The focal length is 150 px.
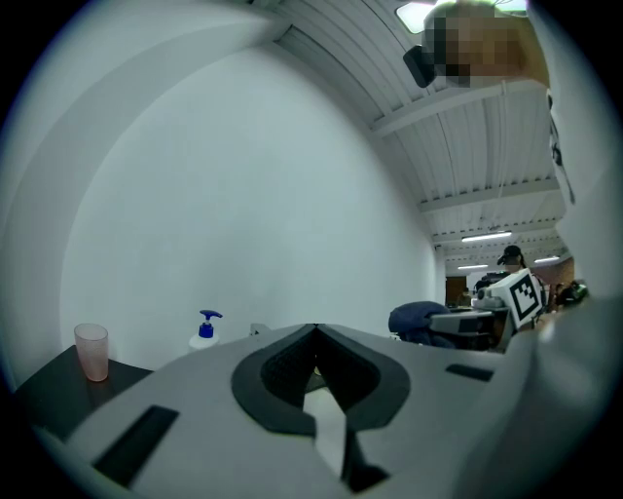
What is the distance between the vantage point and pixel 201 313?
249mm

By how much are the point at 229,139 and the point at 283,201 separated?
0.291 m

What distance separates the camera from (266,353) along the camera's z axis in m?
0.064

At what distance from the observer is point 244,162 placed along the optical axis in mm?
424

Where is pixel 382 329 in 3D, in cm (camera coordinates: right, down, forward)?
(49.0, 58.1, 93.8)

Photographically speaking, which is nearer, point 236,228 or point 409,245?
point 236,228

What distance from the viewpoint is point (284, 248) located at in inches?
19.64

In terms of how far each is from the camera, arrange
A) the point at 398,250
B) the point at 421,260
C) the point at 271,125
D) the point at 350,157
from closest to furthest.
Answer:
1. the point at 271,125
2. the point at 350,157
3. the point at 398,250
4. the point at 421,260

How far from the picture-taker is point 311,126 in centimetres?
67.7

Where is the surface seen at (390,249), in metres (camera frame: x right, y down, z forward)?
(0.648, 0.001, 1.171)

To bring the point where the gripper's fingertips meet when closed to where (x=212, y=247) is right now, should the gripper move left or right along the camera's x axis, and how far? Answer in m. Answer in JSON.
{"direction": "left", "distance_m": 0.281}

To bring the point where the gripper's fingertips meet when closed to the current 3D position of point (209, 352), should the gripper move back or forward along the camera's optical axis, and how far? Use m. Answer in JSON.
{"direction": "back", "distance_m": 0.054}

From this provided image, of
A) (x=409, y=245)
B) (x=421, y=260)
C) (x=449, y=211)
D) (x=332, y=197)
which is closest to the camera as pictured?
(x=332, y=197)

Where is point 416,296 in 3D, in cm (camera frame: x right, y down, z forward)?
(136.7, 63.2, 170.6)

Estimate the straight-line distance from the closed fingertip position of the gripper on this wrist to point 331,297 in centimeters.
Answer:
54.0

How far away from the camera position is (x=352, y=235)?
791 millimetres

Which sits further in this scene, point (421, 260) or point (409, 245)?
point (421, 260)

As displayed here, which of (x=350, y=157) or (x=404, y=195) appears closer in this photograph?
(x=350, y=157)

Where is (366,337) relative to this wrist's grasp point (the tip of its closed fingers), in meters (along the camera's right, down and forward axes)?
(0.024, 0.001, -0.029)

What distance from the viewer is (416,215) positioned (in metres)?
2.272

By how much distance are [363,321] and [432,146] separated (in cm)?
249.5

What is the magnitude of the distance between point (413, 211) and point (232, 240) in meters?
2.617

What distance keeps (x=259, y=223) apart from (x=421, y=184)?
10.062 ft

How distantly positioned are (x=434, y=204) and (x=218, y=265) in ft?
11.990

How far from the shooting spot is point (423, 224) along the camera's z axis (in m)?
2.848

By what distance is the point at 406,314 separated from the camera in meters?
0.201

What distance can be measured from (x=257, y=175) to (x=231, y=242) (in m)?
0.245
